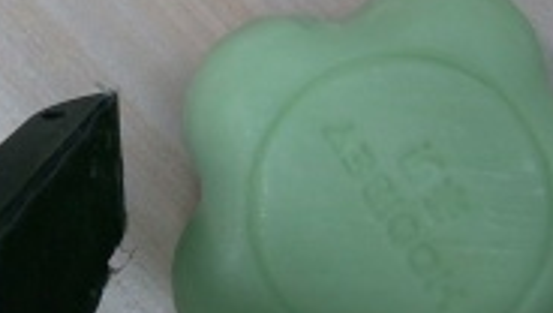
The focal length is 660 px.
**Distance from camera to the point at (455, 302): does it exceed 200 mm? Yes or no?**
no

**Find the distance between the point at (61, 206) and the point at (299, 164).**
~29 mm

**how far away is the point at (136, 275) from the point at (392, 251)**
~55 mm

